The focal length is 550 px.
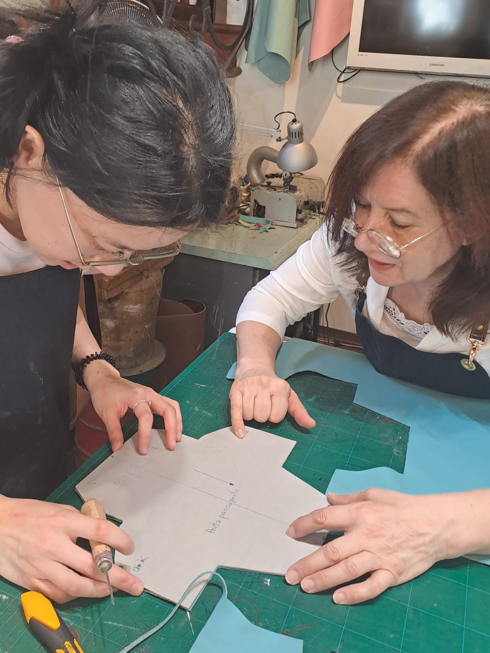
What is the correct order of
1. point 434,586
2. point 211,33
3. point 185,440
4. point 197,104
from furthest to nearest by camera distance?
point 211,33, point 185,440, point 434,586, point 197,104

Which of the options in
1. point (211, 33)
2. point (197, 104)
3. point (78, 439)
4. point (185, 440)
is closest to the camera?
point (197, 104)

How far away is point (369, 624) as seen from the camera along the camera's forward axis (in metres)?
0.72

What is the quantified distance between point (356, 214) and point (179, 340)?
48.6 inches

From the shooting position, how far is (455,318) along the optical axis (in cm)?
103

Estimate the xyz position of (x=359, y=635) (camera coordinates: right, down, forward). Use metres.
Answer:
(0.14, 0.39, 0.71)

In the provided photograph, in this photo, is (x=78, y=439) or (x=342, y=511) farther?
(x=78, y=439)

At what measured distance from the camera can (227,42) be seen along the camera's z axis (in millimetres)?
2481

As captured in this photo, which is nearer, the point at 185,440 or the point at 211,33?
the point at 185,440

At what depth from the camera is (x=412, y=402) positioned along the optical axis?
1156 mm

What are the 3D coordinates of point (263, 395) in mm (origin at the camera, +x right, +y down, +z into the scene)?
(37, 136, 1092)

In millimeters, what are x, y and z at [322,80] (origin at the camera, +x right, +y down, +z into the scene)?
(379, -1203, 2606)

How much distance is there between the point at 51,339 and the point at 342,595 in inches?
25.5

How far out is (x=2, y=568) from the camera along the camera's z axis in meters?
0.72

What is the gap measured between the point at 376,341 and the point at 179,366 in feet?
3.69

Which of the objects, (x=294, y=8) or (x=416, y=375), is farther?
(x=294, y=8)

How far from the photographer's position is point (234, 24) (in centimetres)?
246

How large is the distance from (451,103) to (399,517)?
654 millimetres

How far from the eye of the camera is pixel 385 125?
911mm

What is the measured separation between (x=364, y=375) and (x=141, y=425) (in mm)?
529

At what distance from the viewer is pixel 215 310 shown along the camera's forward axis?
7.15 feet

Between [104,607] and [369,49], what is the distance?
2.41 m

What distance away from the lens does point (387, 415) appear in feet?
3.67
